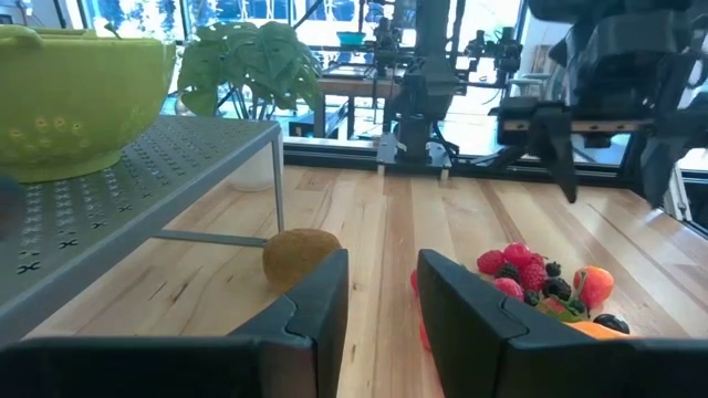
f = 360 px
how far forward must the claw go to be level with the red strawberry at (532, 274)
A. 19.6 cm
B. 41.3 cm
C. 60.1 cm
D. 28.4 cm
A.

Left or right: where is the red strawberry at (532, 274) relative to the jaws?
A. left
B. right
B.

on the wrist cam picture how far up or down is the red strawberry at (532, 274) from where the fingers aim
A. 12.3 cm down
B. 12.3 cm up
A.

Need the vertical delta between the gripper's pointing axis and the knobbly blackberry at (556, 287) in gripper coordinates.
A. 12.7 cm down
B. 12.7 cm up
A.

